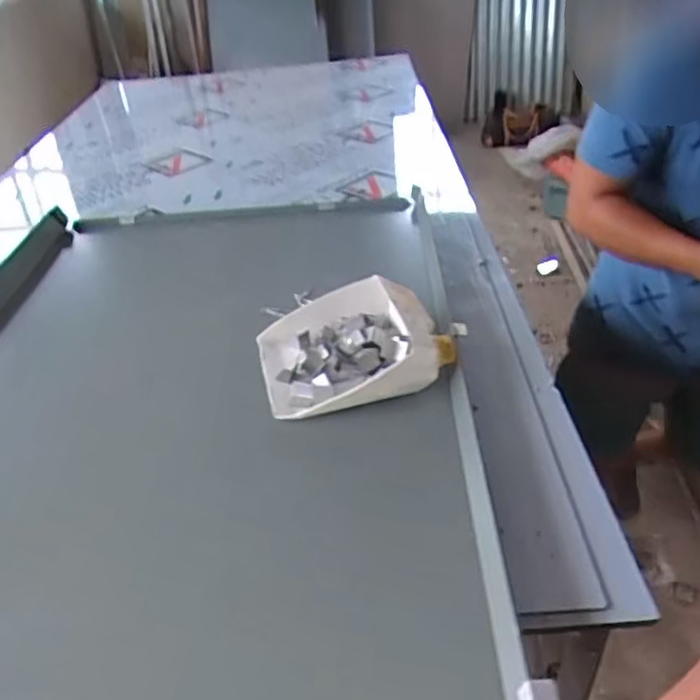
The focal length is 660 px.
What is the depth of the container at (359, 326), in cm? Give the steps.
Endpoints: (260, 365), (433, 325)
Actual size ≈ 27.3 cm
Size in pixels = √((433 − 260)² + (365 − 325)²) = 178 px
Depth = focal length × actual size ÷ size in pixels = 660 × 27.3 ÷ 178 = 101.2 cm
